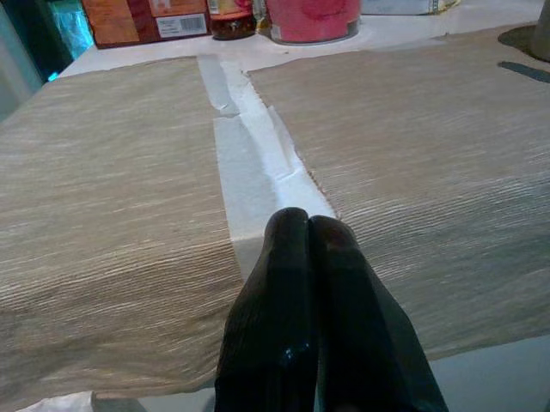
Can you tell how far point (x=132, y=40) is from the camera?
Maybe 487 millimeters.
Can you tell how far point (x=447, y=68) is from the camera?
Maybe 278 millimeters.
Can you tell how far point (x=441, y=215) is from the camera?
Maybe 155 millimeters.
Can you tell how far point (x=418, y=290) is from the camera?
Maybe 178 millimeters.
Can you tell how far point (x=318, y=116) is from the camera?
Maybe 232 millimeters.
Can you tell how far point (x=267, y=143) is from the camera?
Maybe 210 millimeters.
